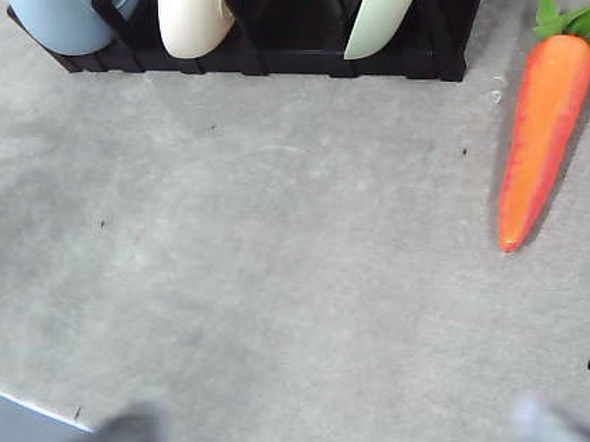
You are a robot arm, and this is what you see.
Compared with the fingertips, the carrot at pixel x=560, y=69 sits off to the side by 5 inches right.
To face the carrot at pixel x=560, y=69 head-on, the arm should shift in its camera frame up.
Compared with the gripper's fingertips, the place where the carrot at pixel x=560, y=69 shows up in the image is higher.
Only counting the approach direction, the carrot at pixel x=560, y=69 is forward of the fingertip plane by 11 inches.
